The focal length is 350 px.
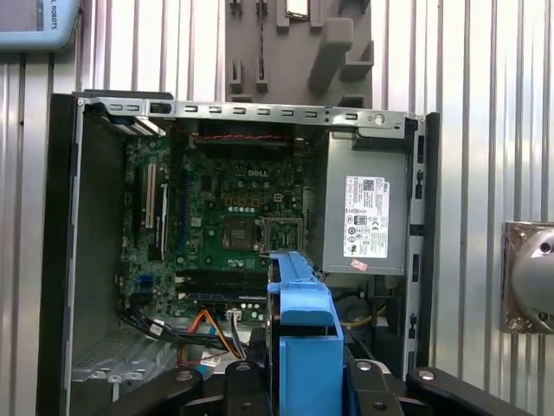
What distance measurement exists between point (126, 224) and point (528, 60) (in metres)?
0.624

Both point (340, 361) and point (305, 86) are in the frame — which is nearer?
point (340, 361)

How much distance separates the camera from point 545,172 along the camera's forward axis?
0.499 m

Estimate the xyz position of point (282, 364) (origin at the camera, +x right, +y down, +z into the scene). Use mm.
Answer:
(2, 49, 110)

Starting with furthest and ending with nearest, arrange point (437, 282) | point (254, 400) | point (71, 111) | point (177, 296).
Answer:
1. point (437, 282)
2. point (177, 296)
3. point (71, 111)
4. point (254, 400)

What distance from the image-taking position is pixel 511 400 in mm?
497

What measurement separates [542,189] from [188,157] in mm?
513

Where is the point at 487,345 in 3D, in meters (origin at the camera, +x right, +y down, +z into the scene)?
(0.310, 0.194, 0.495)

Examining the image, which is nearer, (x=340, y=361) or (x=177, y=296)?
(x=340, y=361)

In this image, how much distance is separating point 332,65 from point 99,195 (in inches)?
12.13

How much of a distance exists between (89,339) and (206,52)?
402 millimetres

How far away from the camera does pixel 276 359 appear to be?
0.370ft

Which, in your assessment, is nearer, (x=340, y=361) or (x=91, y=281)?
(x=340, y=361)

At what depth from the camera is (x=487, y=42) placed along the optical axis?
500mm

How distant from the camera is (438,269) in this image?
495 mm

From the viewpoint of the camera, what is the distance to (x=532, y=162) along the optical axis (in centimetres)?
49.9

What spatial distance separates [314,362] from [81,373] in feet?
1.053

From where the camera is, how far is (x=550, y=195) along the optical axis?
0.499m

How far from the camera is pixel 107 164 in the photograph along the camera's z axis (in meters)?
0.411

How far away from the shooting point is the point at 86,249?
0.347 m

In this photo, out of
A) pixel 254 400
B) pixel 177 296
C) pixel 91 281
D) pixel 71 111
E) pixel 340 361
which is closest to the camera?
pixel 254 400

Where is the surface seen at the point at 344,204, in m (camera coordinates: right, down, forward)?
(0.066, -0.008, 0.331)

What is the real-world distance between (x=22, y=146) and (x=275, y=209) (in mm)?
372
